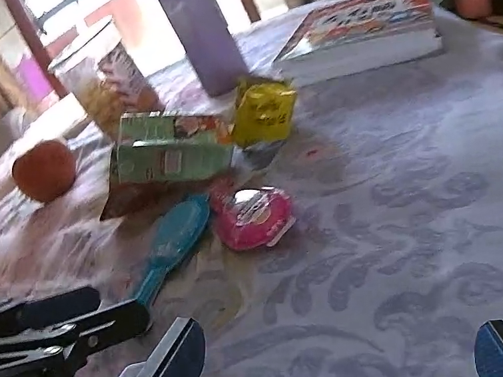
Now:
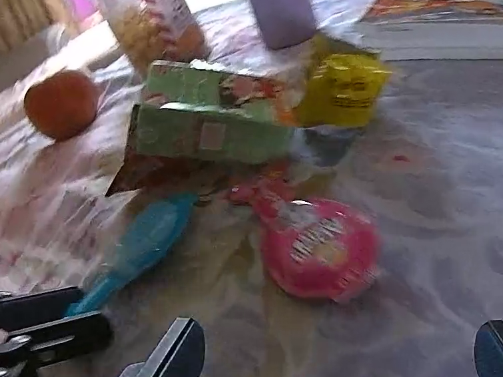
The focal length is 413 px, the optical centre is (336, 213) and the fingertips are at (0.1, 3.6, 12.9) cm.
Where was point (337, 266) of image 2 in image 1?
[265, 222]
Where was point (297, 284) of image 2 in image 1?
[240, 242]
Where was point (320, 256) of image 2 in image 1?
[253, 219]
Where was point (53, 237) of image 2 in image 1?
[59, 269]
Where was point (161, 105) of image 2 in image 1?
[133, 143]
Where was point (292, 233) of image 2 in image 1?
[235, 211]
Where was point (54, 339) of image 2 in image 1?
[96, 325]
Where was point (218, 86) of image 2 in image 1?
[172, 126]
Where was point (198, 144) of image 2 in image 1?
[163, 169]
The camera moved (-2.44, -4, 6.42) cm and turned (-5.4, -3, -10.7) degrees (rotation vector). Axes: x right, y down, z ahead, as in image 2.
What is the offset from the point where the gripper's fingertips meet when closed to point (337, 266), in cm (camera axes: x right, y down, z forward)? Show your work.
Same point in image 1: (265, 222)
Lens distortion: small
Corrected for the turn = (265, 222) rotated by (5.4, 3, 10.7) degrees = (290, 172)
Disparity in y = 172 − 266 = -94 px
Pixels from centre = 172 − 213 = -41 px
Depth = (focal length × move down − pixels from centre × move ahead) ÷ disparity = (413 × (-4) − (-41) × 6.42) ÷ (-94) = (-1652 − (-263.22)) ÷ (-94) = -1388.78 ÷ (-94) = 14.8 cm
Right of the camera = (x − centre x) × depth ÷ focal length = (337 − 336) × 14.8 ÷ 413 = 0.0 cm
Down from the camera = (y − centre y) × depth ÷ focal length = (266 − 213) × 14.8 ÷ 413 = 1.9 cm
From the fingertips = (right, down, depth) − fingertips = (0.0, 1.9, 14.8) − (0.1, 3.6, 12.9) = (-0.1, -1.7, 1.9) cm
If I closed now, would that point be between the fingertips? no
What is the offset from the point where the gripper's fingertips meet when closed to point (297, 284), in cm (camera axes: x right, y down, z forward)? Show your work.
Same point in image 1: (240, 242)
Lens distortion: small
Corrected for the turn = (240, 242) rotated by (5.4, 3, 10.7) degrees = (262, 187)
Disparity in y = 187 − 284 = -97 px
Pixels from centre = 187 − 213 = -26 px
Depth = (focal length × move down − pixels from centre × move ahead) ÷ disparity = (413 × (-4) − (-26) × 6.42) ÷ (-97) = (-1652 − (-166.92)) ÷ (-97) = -1485.08 ÷ (-97) = 15.3 cm
Right of the camera = (x − centre x) × depth ÷ focal length = (297 − 336) × 15.3 ÷ 413 = -1.4 cm
Down from the camera = (y − centre y) × depth ÷ focal length = (284 − 213) × 15.3 ÷ 413 = 2.6 cm
From the fingertips = (right, down, depth) − fingertips = (-1.4, 2.6, 15.3) − (0.1, 3.6, 12.9) = (-1.5, -1.0, 2.4) cm
If I closed now, would that point be between the fingertips? no
